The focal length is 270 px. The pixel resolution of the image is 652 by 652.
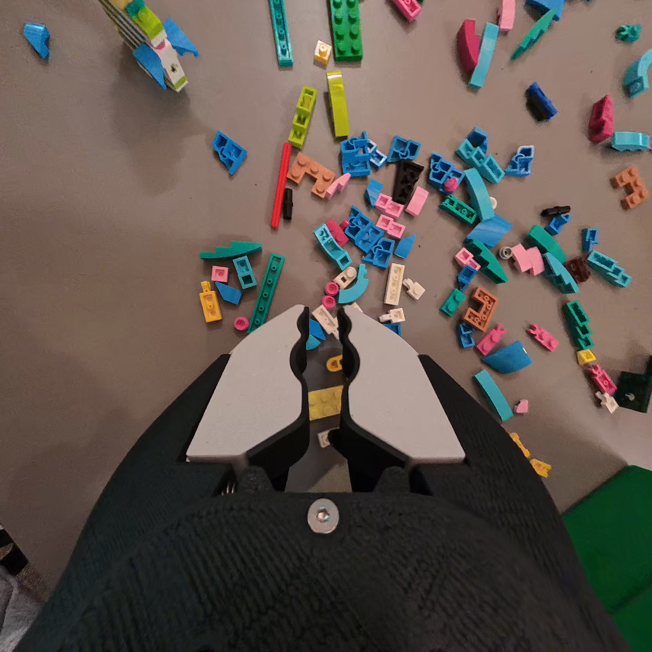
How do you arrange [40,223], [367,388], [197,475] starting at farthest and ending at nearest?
[40,223]
[367,388]
[197,475]

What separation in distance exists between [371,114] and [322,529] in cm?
20.0

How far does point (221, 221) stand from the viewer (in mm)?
155

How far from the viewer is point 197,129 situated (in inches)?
5.96

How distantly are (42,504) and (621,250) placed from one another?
15.16 inches

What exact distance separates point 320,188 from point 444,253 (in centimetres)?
8.5

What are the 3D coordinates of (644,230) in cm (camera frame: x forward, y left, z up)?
(18.7, -21.8, 6.6)

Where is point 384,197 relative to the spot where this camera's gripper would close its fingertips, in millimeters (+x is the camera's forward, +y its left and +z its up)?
(16, -35, 68)

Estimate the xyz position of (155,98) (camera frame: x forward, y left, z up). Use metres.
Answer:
(0.148, 0.092, 0.123)

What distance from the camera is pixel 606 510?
173 millimetres

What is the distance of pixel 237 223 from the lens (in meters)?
0.156

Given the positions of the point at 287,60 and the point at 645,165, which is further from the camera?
the point at 645,165

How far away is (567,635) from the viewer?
0.124ft

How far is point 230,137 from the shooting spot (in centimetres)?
15.4

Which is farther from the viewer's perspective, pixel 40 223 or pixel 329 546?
pixel 40 223

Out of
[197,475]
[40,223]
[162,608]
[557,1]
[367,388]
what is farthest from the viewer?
[557,1]

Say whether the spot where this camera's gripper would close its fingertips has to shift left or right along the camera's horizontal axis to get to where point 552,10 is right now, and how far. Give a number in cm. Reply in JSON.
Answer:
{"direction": "right", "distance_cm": 13.7}

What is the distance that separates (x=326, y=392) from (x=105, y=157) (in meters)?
0.176

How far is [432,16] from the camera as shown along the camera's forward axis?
0.541 ft

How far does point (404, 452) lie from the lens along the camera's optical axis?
2.54 inches

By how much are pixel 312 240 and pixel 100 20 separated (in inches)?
6.18

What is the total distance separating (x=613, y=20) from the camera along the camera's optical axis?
0.179 m

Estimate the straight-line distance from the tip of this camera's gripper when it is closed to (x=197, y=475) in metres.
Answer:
0.098

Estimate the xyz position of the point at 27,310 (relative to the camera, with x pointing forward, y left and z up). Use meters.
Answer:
(0.144, 0.157, 0.008)

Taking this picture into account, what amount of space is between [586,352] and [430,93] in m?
0.194

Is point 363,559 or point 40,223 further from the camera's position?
point 40,223

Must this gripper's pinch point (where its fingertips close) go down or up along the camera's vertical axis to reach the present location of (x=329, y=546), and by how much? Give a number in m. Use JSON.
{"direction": "down", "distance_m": 0.045}
